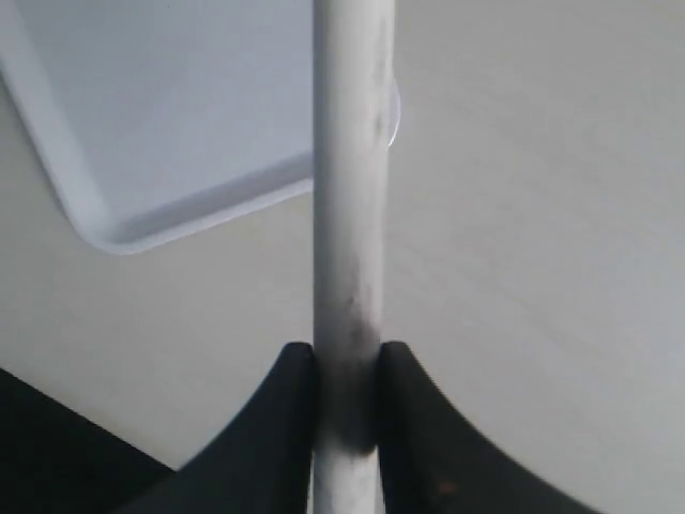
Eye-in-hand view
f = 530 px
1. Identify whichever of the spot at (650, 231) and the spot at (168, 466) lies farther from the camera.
spot at (168, 466)
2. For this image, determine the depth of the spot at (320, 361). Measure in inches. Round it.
4
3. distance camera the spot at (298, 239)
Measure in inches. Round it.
11
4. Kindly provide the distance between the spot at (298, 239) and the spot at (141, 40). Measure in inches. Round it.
5
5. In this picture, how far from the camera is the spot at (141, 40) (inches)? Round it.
11
